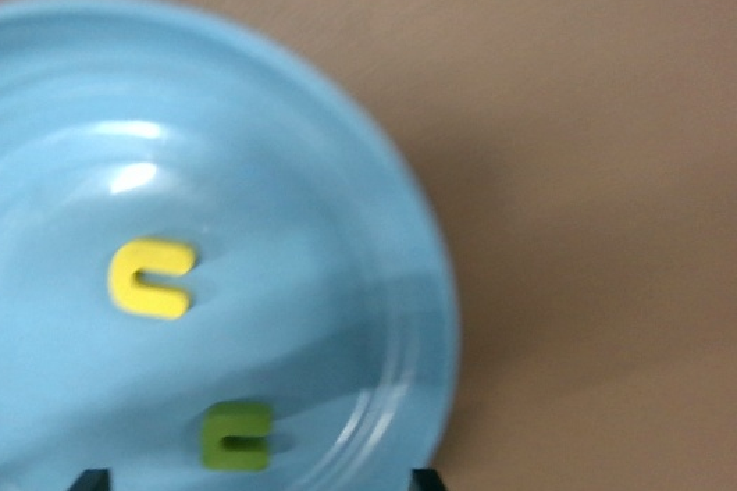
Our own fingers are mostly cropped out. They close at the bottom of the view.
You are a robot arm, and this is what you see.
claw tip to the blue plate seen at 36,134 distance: 12 centimetres
